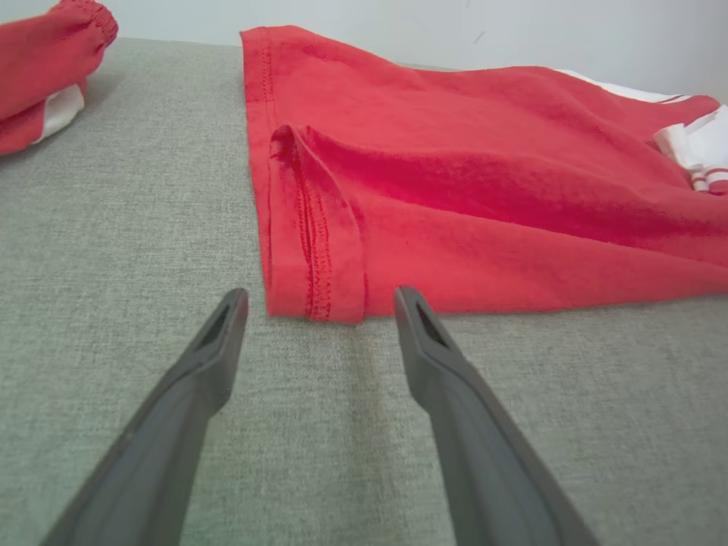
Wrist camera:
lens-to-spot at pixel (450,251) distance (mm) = 151
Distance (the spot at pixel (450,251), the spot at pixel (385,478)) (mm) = 84
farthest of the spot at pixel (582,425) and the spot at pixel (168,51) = spot at pixel (168,51)
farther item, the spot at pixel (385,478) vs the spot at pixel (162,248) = spot at pixel (162,248)
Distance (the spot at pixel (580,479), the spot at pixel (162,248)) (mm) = 160
